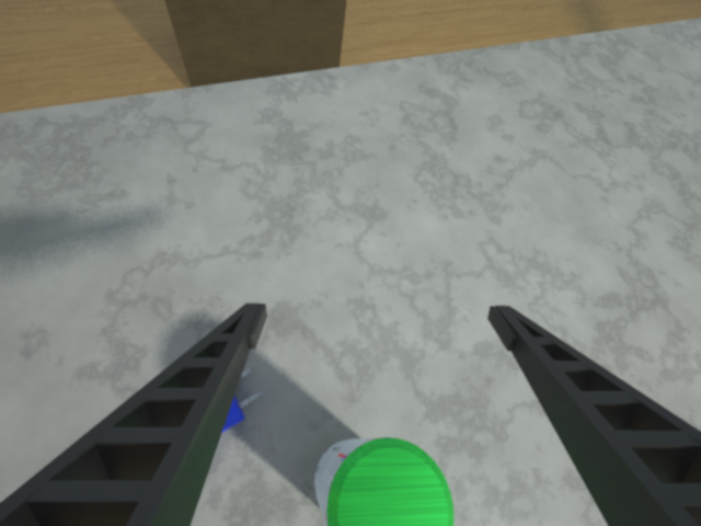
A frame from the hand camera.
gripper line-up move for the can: Right: 4 millimetres, down: 83 millimetres
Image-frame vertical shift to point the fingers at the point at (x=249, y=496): Down
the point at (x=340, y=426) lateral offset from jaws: Left: 16 millimetres
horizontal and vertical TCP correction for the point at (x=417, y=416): Right: 45 millimetres, down: 171 millimetres
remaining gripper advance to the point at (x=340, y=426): 104 millimetres
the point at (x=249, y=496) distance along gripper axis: 64 millimetres
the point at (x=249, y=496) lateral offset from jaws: Left: 78 millimetres
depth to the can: 149 millimetres
